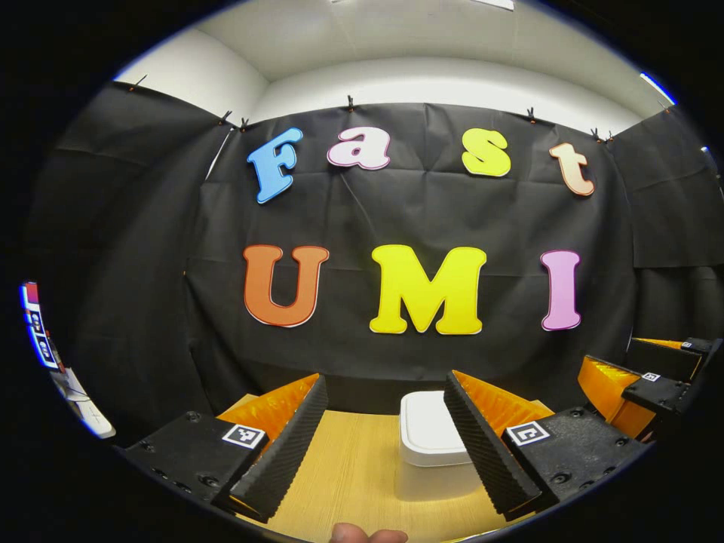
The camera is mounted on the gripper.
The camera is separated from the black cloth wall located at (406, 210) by 61.9cm.
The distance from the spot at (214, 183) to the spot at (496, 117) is 104.5cm.
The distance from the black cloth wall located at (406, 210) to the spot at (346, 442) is 70.3cm.
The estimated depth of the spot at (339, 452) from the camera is 40.7cm.
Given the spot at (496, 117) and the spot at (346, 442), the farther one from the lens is the spot at (496, 117).
